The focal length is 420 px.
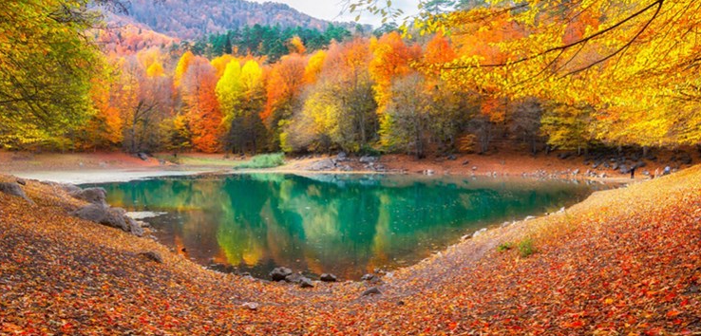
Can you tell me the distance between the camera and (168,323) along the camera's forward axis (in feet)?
19.2

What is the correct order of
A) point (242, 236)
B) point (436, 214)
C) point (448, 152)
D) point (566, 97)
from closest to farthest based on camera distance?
1. point (566, 97)
2. point (242, 236)
3. point (436, 214)
4. point (448, 152)

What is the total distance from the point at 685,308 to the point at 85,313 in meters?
6.68

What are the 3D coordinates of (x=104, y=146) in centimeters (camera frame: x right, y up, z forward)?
(-3279, 286, 5409)

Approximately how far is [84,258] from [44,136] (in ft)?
31.3

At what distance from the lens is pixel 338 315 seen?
763 centimetres

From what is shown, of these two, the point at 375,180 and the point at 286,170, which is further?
the point at 286,170

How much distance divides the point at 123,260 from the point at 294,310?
414 cm

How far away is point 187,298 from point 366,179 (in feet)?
114

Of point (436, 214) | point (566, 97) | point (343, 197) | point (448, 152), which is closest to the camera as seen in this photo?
point (566, 97)

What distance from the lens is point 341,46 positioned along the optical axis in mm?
66462

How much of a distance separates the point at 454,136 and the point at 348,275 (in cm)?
4234

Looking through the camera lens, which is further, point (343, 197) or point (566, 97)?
point (343, 197)

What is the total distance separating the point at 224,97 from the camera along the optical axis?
6771 centimetres

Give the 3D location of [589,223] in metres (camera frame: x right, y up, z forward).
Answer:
(6.18, -1.44, 11.28)

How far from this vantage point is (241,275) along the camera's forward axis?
12.1 m

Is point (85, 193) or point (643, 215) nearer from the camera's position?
point (643, 215)

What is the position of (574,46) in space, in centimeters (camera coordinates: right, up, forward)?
(284, 156, 552)

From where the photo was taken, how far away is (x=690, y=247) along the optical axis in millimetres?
6363

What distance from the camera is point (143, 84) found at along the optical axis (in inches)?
2344

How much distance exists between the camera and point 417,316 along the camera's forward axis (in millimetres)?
6920

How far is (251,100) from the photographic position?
67778 mm

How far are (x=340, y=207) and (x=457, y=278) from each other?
16396 mm
